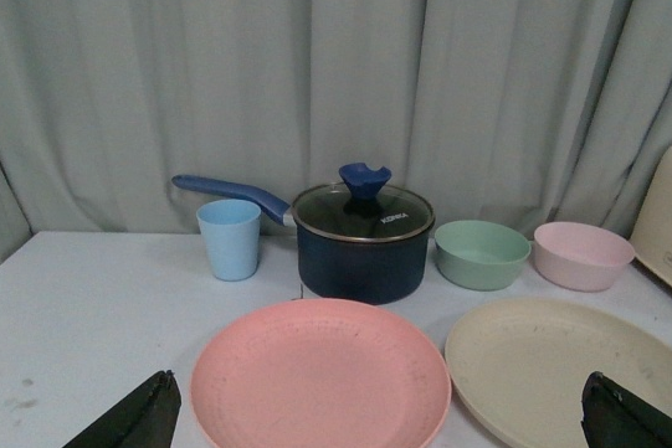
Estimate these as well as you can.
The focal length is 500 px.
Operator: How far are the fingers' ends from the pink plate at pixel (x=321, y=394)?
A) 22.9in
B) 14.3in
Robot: B)
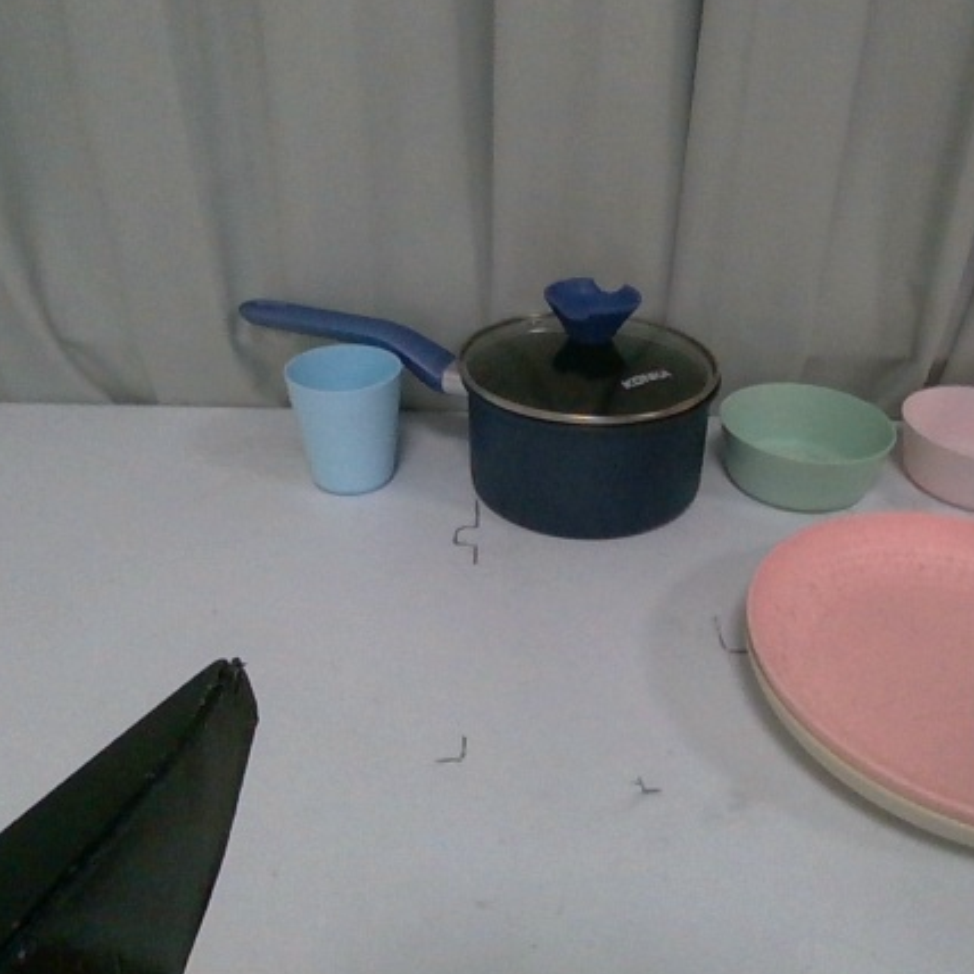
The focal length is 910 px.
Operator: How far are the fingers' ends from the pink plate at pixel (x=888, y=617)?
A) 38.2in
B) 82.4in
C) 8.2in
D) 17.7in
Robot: D)
